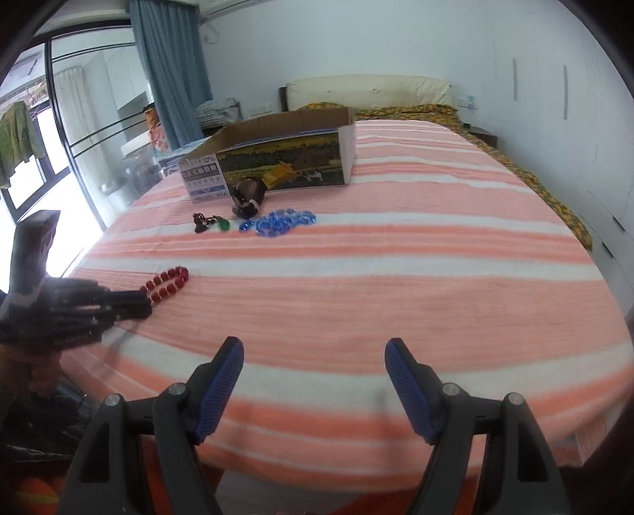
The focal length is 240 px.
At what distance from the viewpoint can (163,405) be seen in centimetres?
6.1

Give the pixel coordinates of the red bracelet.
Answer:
(169,281)

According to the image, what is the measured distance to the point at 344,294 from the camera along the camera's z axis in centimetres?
18.7

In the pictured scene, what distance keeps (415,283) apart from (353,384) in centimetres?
9.6

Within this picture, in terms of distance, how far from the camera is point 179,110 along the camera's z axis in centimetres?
139.4

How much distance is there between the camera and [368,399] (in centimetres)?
12.6

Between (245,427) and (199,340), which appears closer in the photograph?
(245,427)

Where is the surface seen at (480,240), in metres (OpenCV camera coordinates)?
(0.172, -0.034, 0.205)

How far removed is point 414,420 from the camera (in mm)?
73

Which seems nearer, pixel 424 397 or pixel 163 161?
pixel 424 397

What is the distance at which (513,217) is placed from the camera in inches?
8.81

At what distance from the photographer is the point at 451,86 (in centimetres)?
163.6

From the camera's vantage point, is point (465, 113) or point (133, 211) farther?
point (465, 113)

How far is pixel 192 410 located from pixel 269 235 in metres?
0.216

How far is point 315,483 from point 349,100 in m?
2.490

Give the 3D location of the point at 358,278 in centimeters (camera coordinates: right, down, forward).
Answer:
(3.7, 0.4, 19.7)

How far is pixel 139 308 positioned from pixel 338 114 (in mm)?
463

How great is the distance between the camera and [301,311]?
18.1 cm
